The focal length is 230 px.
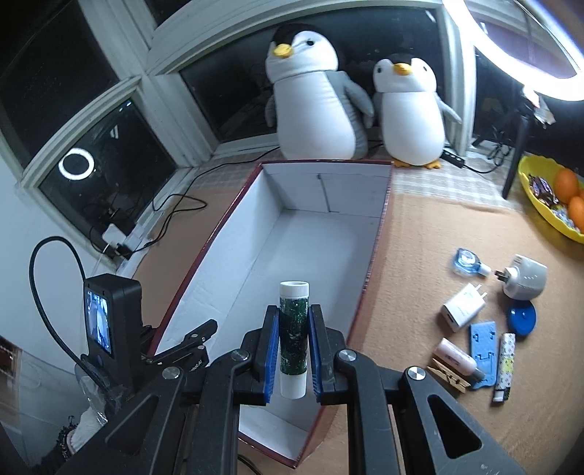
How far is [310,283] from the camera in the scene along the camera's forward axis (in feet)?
0.969

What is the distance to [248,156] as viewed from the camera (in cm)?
56.3

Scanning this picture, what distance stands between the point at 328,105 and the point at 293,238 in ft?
0.767

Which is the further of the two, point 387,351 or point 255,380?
point 387,351

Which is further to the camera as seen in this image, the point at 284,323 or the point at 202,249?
the point at 202,249

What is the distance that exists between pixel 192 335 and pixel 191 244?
0.250 meters

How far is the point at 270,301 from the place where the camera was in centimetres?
29.8

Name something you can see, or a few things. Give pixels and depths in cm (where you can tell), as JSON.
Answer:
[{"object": "tube", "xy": [293, 336], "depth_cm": 11.3}, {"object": "blue lid", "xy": [522, 318]}, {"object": "lighter", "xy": [506, 365]}, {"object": "white charger", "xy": [462, 307], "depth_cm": 19.3}, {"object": "grey plug adapter", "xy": [524, 280]}, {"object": "small blue bottle", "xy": [469, 261], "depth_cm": 22.3}]

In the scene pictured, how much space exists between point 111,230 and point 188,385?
538 millimetres

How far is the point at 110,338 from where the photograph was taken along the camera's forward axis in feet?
0.367

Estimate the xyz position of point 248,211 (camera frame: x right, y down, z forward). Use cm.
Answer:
(-6.3, -6.0, 30.7)

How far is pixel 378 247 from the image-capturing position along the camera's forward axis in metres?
0.186

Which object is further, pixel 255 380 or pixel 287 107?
pixel 287 107

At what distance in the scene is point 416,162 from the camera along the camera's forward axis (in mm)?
343

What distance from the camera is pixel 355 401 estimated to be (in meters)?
0.056

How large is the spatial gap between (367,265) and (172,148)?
0.649m

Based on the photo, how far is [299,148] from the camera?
1.280 ft

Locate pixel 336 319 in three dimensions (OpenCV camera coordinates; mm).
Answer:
(51, 78, 258)
